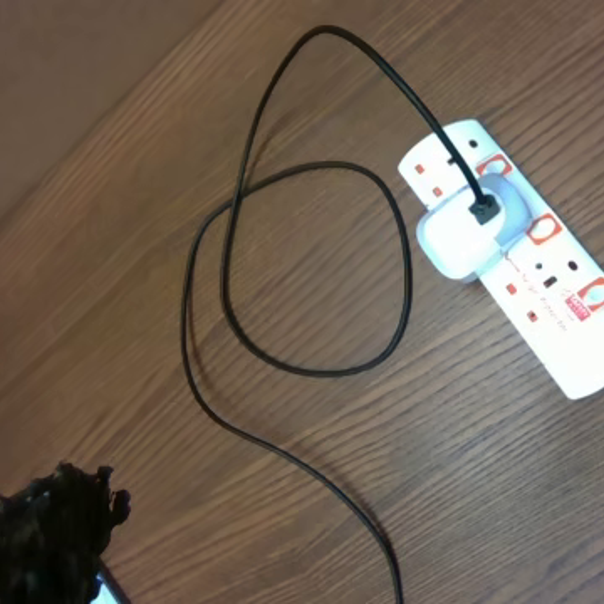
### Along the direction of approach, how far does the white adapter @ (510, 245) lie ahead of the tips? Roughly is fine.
264 millimetres

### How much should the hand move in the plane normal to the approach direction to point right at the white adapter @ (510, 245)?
86 millimetres right; 44 millimetres down

